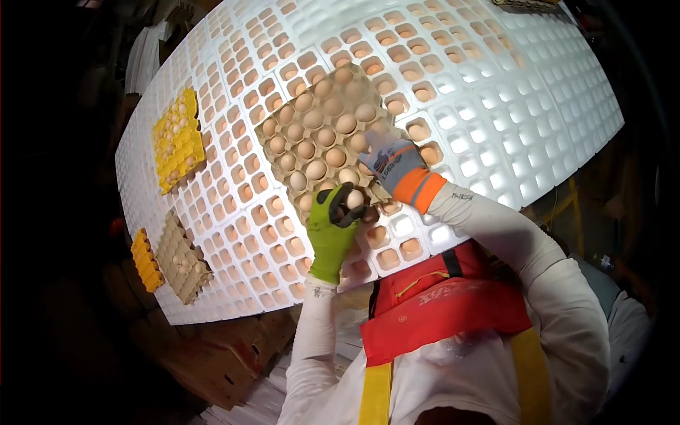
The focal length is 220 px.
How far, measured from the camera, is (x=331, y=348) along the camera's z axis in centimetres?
34.6

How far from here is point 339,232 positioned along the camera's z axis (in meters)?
0.345

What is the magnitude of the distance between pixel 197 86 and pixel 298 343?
2.743ft

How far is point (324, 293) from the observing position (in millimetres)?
341

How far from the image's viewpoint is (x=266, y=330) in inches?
50.90

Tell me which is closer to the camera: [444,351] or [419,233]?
[444,351]

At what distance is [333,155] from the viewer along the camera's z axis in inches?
16.81

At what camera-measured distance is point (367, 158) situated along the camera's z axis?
1.130 feet

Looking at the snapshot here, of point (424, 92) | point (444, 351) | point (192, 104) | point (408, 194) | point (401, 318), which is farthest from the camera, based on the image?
point (192, 104)

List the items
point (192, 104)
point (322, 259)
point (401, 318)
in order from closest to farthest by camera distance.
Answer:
point (401, 318) → point (322, 259) → point (192, 104)

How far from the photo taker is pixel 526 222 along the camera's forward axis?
0.750ft

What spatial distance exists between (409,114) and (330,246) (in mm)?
312

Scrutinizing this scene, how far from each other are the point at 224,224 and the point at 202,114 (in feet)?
1.224

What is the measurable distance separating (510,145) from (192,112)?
0.936 metres

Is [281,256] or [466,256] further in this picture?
[281,256]

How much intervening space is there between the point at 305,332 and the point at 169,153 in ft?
2.344

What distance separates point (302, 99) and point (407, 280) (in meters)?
0.458

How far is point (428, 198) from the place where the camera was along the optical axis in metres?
0.294

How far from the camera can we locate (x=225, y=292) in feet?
2.057

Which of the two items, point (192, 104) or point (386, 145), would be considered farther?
point (192, 104)

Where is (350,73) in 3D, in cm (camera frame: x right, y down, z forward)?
(2.1, -28.2, 39.8)

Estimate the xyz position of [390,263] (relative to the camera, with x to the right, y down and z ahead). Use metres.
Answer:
(0.121, 0.143, 0.514)

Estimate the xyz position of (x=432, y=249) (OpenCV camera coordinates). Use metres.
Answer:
(0.198, 0.094, 0.439)
